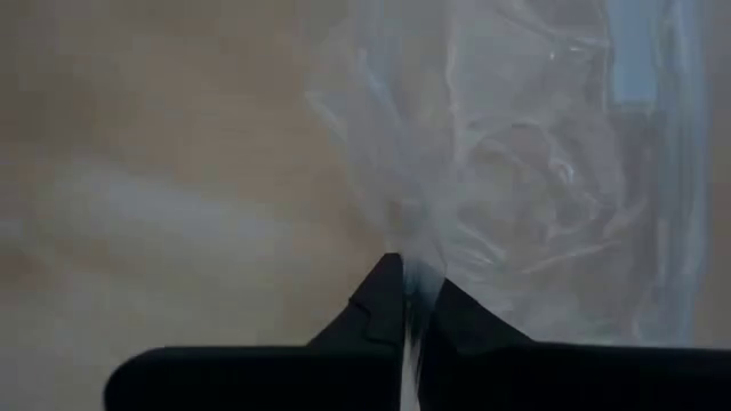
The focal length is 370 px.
**How far away does point (314, 177) sit from the point where this was shot?**
Point (314, 177) sits about 15.7 cm away.

**Tell me the distance from the viewpoint to point (29, 250).**
Its depth is about 16.5 cm.

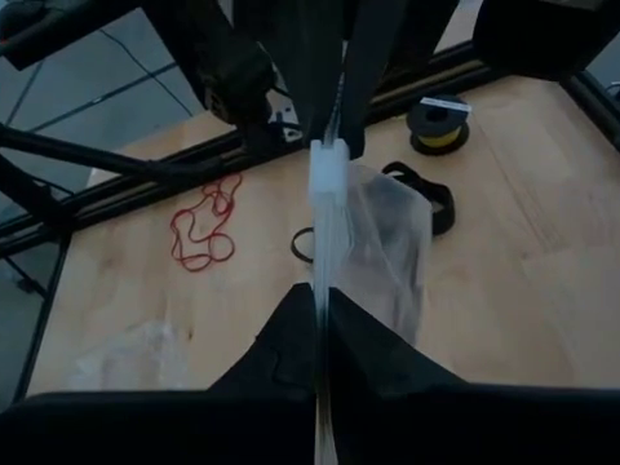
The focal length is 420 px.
**How far away does point (500, 175) sit from the point where this was shot?**
Point (500, 175) sits about 46.7 cm away.

**Tell me the distance from the viewpoint to point (97, 141).**
Its depth is about 231.4 cm.

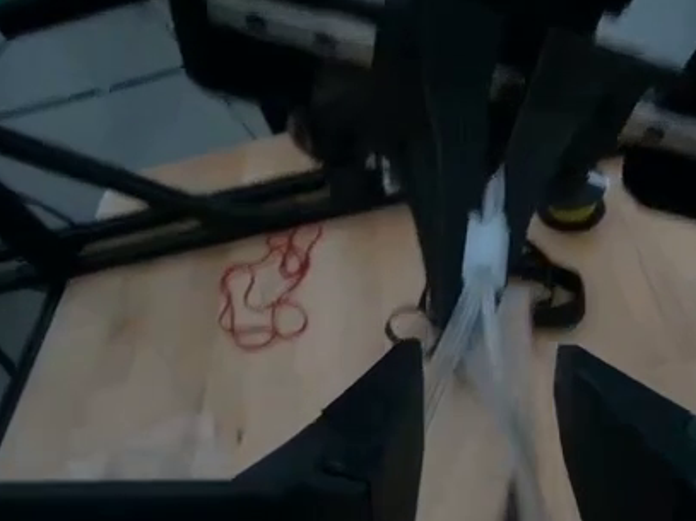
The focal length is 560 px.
**How far away does point (595, 506) sit from the point where this was shot?**
Point (595, 506) sits about 7.6 cm away.

**Tell me the distance from the viewpoint to point (539, 245).**
Its depth is about 52.5 cm.

